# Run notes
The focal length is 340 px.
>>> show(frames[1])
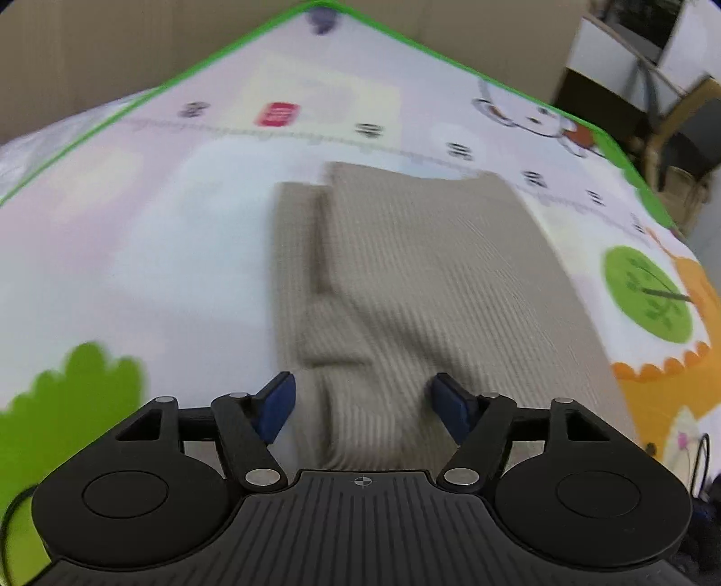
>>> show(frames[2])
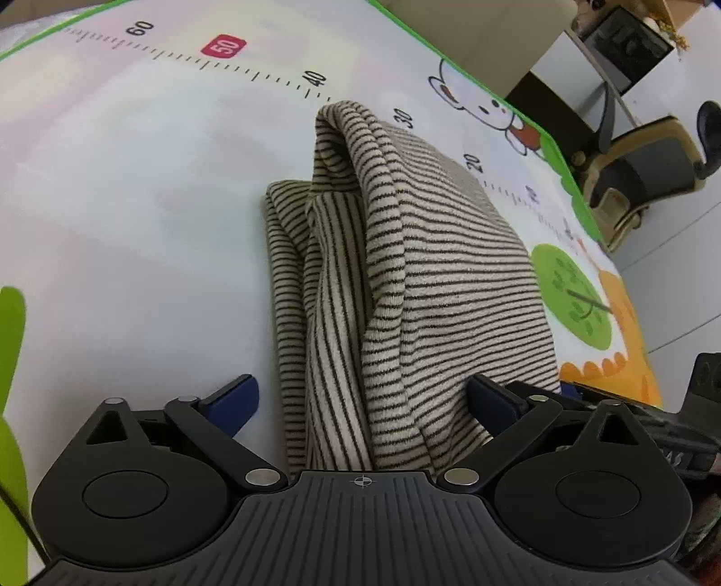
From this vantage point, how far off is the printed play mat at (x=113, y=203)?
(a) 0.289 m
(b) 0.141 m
(b) 0.141 m
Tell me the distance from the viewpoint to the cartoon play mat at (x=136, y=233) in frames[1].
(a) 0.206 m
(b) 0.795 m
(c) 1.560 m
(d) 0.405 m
(a) 0.206 m
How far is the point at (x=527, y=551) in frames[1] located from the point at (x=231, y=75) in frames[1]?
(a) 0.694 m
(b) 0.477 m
(b) 0.477 m
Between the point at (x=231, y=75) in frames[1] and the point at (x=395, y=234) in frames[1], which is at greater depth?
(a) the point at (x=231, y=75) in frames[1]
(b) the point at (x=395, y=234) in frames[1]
(a) the point at (x=231, y=75) in frames[1]
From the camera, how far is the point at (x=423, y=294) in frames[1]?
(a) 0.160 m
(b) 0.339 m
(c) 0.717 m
(a) 0.160 m
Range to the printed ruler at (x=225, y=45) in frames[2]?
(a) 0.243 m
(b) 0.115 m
(a) 0.243 m
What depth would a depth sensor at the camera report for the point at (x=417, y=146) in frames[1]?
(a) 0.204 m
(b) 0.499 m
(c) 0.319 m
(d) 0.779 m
(c) 0.319 m
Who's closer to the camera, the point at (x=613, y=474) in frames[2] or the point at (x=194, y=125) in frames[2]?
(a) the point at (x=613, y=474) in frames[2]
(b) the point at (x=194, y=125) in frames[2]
(a) the point at (x=613, y=474) in frames[2]
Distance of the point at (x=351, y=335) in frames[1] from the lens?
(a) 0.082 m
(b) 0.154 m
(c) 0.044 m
(b) 0.154 m
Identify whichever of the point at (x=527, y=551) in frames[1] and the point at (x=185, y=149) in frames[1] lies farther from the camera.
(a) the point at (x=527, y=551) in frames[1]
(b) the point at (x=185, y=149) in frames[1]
(b) the point at (x=185, y=149) in frames[1]
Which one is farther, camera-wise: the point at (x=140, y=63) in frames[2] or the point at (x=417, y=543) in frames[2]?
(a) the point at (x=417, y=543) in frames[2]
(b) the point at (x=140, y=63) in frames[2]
(b) the point at (x=140, y=63) in frames[2]
